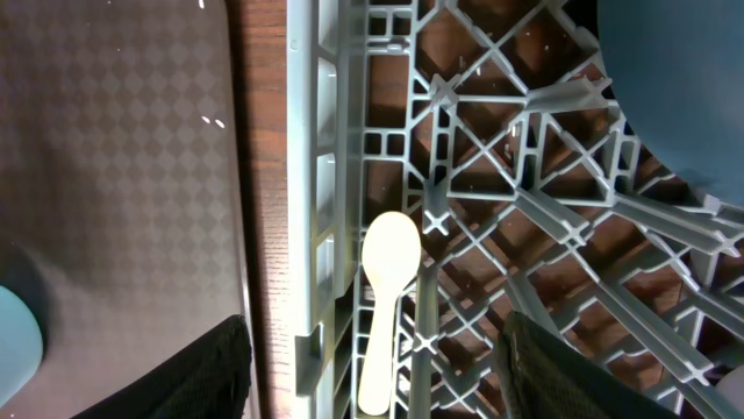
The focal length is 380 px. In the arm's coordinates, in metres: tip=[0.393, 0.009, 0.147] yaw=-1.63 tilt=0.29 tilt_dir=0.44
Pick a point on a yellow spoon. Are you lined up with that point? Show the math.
Yellow spoon: at (391, 249)
Going straight down, the gripper lands at: (398, 235)
Offset right in the picture ≈ -0.003 m
Offset up in the picture ≈ -0.009 m
Picture right, in the arm's axes = (cos(yaw), sin(yaw)) = (cos(-1.63), sin(-1.63)) = (-0.059, -0.998)
Picture up, in the arm's axes = (-sin(yaw), cos(yaw)) = (0.998, -0.059)
Move = offset right × picture right + offset up × picture up = -0.003 × (-0.059, -0.998) + (-0.009) × (0.998, -0.059) = (-0.009, 0.004) m
Target = tip + move = (0.393, 0.009) + (-0.009, 0.004) = (0.384, 0.013) m
Distance to move = √((-0.009)² + 0.004²) = 0.010 m
Lined up (within 0.02 m)? 0.010 < 0.02, so yes
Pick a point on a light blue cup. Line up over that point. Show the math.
Light blue cup: at (21, 345)
Going straight down, the gripper lands at: (398, 235)
Offset right in the picture ≈ -0.296 m
Offset up in the picture ≈ -0.110 m
Picture right, in the arm's axes = (cos(yaw), sin(yaw)) = (cos(-1.63), sin(-1.63)) = (-0.059, -0.998)
Picture up, in the arm's axes = (-sin(yaw), cos(yaw)) = (0.998, -0.059)
Move = offset right × picture right + offset up × picture up = -0.296 × (-0.059, -0.998) + (-0.110) × (0.998, -0.059) = (-0.092, 0.302) m
Target = tip + move = (0.393, 0.009) + (-0.092, 0.302) = (0.301, 0.311) m
Distance to move = √((-0.092)² + 0.302²) = 0.316 m
Lined up before the move (within 0.02 m)? 0.316 ≥ 0.02, so no
